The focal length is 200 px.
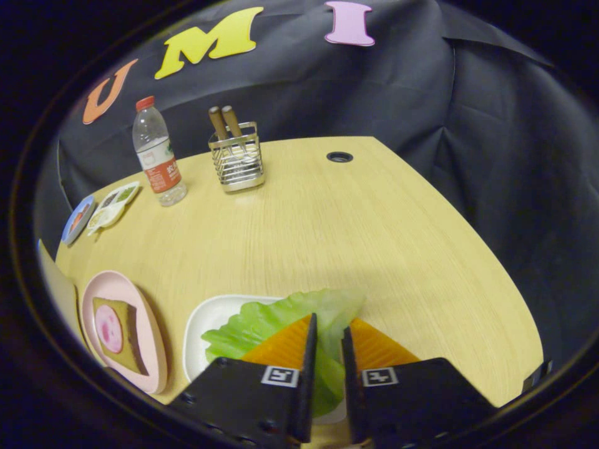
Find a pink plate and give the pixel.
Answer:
[148, 318]

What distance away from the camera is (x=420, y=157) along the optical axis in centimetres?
66.0

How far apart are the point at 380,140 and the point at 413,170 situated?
35.3 centimetres

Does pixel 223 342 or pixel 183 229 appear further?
pixel 183 229

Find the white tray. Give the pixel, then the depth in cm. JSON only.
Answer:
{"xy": [206, 324], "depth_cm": 15.5}

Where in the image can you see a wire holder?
(237,163)

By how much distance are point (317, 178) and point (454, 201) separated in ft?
2.031

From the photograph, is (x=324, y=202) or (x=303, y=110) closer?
(x=324, y=202)

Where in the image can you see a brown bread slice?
[131, 346]

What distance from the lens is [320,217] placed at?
27.2 cm

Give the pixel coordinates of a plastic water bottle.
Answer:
[156,153]

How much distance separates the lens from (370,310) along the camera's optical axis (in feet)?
0.541

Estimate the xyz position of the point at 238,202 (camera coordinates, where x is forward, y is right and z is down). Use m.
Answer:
(0.309, -0.099, -0.040)

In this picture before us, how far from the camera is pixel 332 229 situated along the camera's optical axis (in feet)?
0.831

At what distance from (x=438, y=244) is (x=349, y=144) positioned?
0.393 metres

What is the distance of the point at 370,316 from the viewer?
160 mm

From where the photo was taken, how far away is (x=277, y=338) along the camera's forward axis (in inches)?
4.10

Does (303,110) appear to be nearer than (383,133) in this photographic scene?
Yes

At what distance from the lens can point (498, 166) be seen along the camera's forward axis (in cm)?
36.6

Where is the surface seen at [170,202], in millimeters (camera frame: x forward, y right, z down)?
(313, -243, -47)

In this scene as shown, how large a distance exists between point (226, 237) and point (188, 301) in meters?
0.108

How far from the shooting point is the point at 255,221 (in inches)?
10.76

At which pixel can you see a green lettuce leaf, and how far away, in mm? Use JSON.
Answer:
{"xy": [273, 318], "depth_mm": 145}
